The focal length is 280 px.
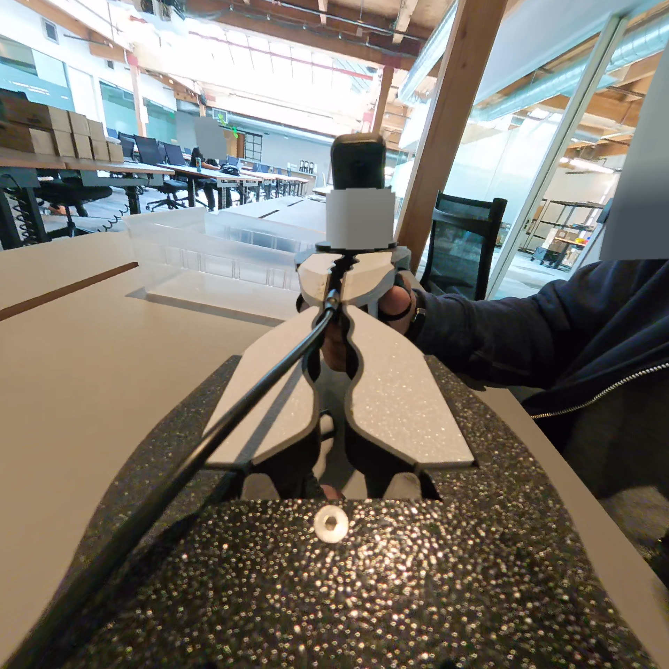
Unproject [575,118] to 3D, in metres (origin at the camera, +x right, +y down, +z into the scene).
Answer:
(1.966, -1.759, 2.287)

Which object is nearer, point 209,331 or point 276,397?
point 276,397

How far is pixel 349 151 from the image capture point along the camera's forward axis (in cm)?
22.2

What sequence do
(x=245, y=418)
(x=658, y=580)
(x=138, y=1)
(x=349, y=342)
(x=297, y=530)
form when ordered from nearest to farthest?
(x=297, y=530), (x=245, y=418), (x=349, y=342), (x=658, y=580), (x=138, y=1)

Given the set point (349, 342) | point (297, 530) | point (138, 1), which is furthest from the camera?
point (138, 1)

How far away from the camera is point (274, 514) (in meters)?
0.05

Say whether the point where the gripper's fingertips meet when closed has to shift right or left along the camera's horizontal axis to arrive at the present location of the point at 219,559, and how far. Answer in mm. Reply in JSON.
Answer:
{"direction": "left", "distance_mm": 18}

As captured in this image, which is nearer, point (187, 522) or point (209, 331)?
point (187, 522)

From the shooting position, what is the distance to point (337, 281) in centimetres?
19.1

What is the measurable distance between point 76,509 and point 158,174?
3.18 meters

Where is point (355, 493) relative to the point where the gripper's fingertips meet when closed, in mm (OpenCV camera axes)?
(16, 125, 58)

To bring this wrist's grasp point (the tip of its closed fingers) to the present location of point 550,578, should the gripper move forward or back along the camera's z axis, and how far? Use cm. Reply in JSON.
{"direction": "back", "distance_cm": 9.8}

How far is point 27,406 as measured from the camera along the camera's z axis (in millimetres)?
211

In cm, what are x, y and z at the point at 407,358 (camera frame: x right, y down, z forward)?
(2.4, 0.8, 9.3)

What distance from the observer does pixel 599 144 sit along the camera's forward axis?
433.2 cm

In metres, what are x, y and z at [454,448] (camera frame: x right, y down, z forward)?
(0.028, 0.027, 0.065)

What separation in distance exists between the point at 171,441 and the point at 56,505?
168mm

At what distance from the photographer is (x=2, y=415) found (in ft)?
0.66

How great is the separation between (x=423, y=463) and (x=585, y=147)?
258.77 inches

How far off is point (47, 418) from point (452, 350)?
387mm

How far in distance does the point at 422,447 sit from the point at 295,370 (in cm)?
4.2

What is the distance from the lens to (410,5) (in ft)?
12.15

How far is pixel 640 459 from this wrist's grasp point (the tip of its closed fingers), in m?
0.32

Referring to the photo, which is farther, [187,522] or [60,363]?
[60,363]

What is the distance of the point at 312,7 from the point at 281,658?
7.00 metres

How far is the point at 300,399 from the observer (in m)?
0.08

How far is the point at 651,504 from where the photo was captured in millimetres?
237
